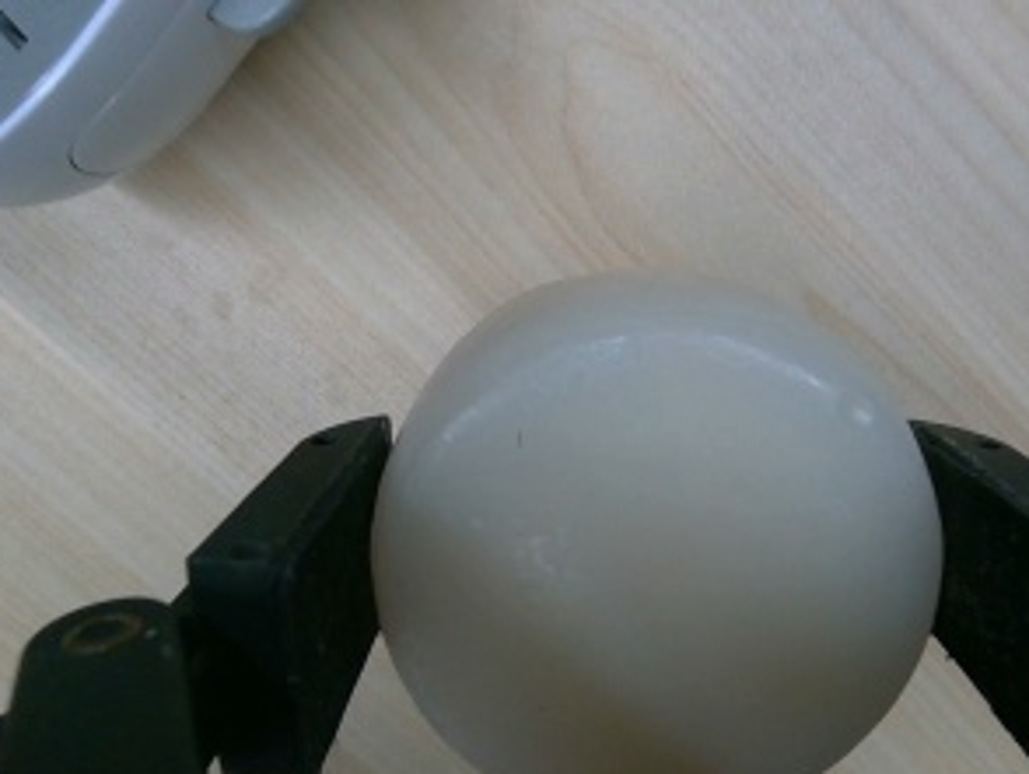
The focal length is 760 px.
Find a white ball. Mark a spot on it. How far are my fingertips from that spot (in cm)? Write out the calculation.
Where the fingertips would meet: pixel (640, 464), depth ≈ 11.2 cm
White ball: pixel (659, 530), depth ≈ 7.7 cm
Forward = object depth - fingertip depth = 7.7 - 11.2 = -3.5 cm
Right of the fingertips ≈ -0.1 cm
Down from the fingertips ≈ 0.5 cm
Total distance = √(forward² + right² + down²) = √((-3.5)² + (-0.1)² + 0.5²) = 3.5 cm
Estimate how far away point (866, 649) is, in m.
0.08
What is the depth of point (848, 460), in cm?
7.6
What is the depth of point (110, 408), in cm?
16.6
